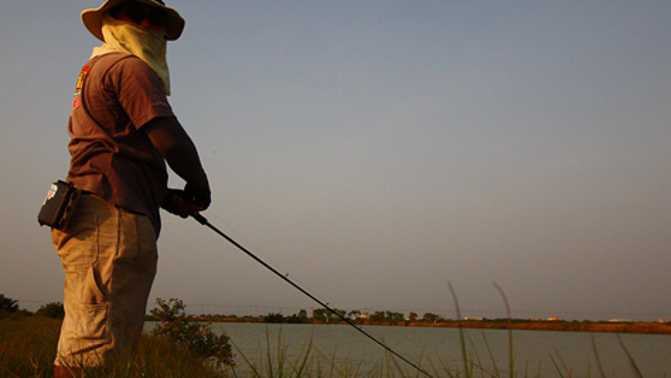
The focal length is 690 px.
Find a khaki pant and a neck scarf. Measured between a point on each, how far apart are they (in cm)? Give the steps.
Khaki pant: pixel (104, 281), depth ~ 221.8 cm
Neck scarf: pixel (136, 46), depth ~ 237.5 cm
Offset in the image plane ~ 80.2 cm
Depth offset = 237.5 - 221.8 = 15.7 cm
Straight-line distance = sqrt(offset in the image plane**2 + depth offset**2) = sqrt(80.2**2 + 15.7**2) = 81.7 cm
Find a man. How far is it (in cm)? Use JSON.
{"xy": [121, 174], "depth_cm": 227.3}
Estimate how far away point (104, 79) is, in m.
2.29
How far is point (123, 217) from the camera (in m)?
2.24
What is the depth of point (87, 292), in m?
2.21
